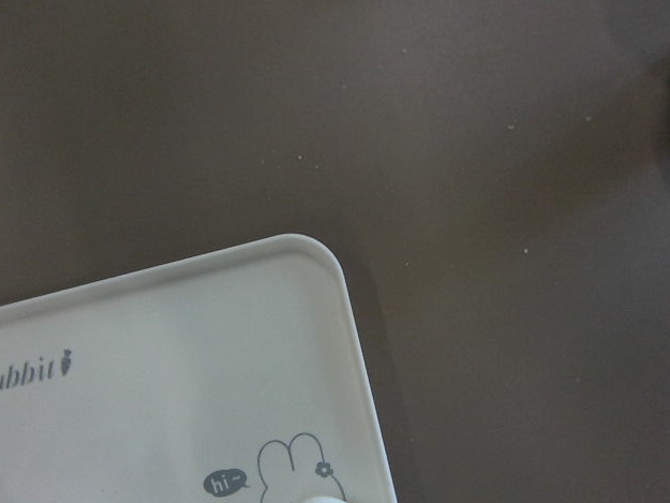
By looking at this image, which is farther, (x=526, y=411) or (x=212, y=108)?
(x=212, y=108)

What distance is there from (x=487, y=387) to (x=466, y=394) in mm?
13

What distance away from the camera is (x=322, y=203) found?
321 millimetres

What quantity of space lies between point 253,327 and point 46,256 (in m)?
0.154

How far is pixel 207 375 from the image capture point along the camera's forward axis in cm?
31.9

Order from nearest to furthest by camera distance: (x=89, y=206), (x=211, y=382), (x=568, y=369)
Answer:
(x=568, y=369)
(x=211, y=382)
(x=89, y=206)

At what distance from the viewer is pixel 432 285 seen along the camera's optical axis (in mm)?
309

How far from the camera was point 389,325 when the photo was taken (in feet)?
1.018

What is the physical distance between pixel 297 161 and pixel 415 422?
0.593 feet

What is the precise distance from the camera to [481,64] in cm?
31.7

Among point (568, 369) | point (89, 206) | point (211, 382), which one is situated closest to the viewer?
point (568, 369)

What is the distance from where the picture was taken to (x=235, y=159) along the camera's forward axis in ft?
1.084

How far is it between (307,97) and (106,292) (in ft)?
0.609

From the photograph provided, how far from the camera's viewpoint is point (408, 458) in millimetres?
302

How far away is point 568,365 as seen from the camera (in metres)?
0.297

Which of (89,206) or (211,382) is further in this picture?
(89,206)

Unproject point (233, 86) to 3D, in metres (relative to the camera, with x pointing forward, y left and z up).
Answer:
(0.334, 0.069, 0.112)

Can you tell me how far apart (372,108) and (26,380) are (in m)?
0.293

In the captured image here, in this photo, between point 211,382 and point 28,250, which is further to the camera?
point 28,250

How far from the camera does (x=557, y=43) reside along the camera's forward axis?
1.027ft

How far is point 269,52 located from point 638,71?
0.235 m

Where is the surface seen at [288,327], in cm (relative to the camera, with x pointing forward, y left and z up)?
(31.5, 2.9, -4.8)

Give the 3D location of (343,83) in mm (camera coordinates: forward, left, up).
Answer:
(326, -6, 111)
